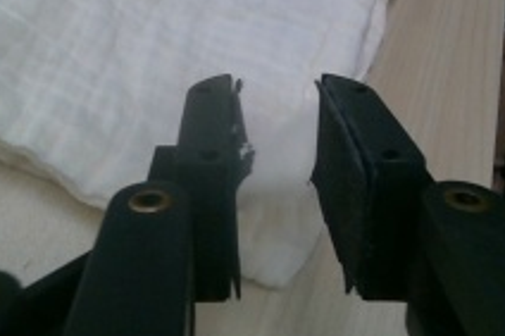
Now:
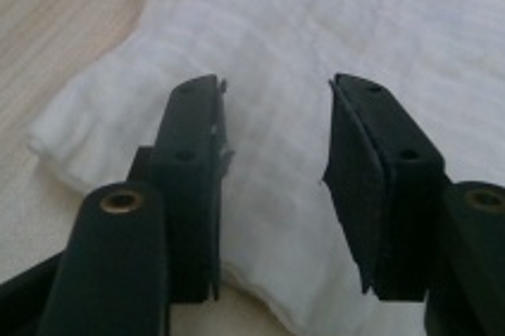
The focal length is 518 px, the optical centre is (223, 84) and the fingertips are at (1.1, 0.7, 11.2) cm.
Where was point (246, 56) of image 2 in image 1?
[49, 3]
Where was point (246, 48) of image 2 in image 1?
out of view
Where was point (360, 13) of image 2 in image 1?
out of view
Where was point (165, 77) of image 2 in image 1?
out of view
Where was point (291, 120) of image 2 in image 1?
[87, 49]
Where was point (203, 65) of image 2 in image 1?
[10, 9]
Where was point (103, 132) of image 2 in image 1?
out of view
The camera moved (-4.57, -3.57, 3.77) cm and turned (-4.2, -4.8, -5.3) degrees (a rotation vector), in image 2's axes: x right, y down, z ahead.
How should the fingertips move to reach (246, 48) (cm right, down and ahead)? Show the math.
In image 1: out of view, so can't triangulate
Depth by eye ≈ 11.8 cm
Right of the camera = (x - centre x) * depth / focal length = (246 - 223) * 11.8 / 518 = 0.5 cm
Down from the camera = (y - centre y) * depth / focal length = (48 - 84) * 11.8 / 518 = -0.8 cm
From the fingertips = (right, down, depth) - fingertips = (0.5, -0.8, 11.8) - (1.1, 0.7, 11.2) = (-0.6, -1.5, 0.6) cm
Between the fingers? maybe
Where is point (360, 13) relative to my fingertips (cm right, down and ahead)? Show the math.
In image 1: out of view, so can't triangulate
Depth by eye ≈ 15.7 cm
Right of the camera = (x - centre x) * depth / focal length = (360 - 223) * 15.7 / 518 = 4.2 cm
Down from the camera = (y - centre y) * depth / focal length = (13 - 84) * 15.7 / 518 = -2.2 cm
From the fingertips = (right, down, depth) - fingertips = (4.2, -2.2, 15.7) - (1.1, 0.7, 11.2) = (3.1, -2.9, 4.5) cm
Between the fingers? no
